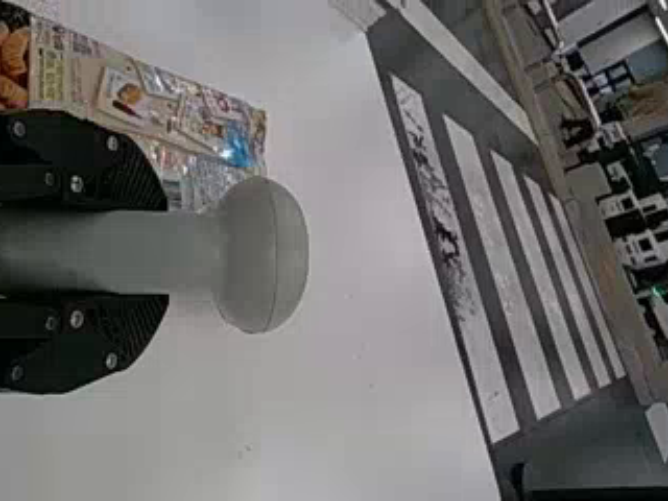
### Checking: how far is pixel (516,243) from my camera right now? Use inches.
150.7 inches

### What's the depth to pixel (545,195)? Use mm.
5519 millimetres

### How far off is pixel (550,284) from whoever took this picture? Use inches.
164.7 inches

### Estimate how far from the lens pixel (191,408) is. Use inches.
11.7 inches

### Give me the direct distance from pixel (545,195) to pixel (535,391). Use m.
3.228 metres

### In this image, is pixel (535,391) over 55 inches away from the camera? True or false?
true

